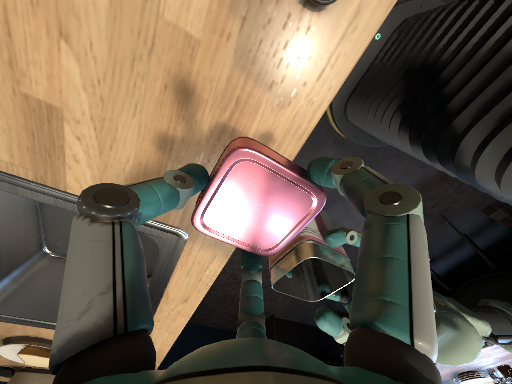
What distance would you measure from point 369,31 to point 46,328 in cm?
94.6

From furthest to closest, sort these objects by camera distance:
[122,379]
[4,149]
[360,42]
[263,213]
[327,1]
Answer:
[4,149]
[360,42]
[327,1]
[263,213]
[122,379]

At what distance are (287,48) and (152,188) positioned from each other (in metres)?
0.201

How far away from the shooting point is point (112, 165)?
0.846ft

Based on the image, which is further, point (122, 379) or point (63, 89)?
point (63, 89)

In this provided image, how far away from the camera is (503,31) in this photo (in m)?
0.369

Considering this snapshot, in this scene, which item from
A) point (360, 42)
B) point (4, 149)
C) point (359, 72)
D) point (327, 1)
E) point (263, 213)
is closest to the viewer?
point (263, 213)

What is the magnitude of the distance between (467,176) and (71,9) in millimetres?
689

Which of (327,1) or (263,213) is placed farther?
(327,1)

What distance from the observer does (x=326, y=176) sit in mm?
106

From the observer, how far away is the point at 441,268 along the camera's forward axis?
1.925 meters

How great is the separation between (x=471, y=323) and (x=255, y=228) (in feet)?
1.234

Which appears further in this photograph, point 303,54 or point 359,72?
point 359,72

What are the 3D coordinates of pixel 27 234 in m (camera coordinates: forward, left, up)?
(0.510, 0.637, -0.119)

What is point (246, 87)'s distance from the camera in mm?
210

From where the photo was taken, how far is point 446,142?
1.313 ft

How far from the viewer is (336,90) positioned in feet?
0.699

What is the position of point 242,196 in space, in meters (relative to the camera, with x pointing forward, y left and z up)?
(0.119, 0.009, -0.003)

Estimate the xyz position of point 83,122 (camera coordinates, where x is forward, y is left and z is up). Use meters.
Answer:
(0.226, 0.214, 0.086)

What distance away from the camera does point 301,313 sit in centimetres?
239.5

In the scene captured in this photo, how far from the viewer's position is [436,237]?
1.669 m

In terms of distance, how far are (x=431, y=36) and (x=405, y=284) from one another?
82.9 centimetres

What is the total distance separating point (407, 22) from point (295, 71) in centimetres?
82.2
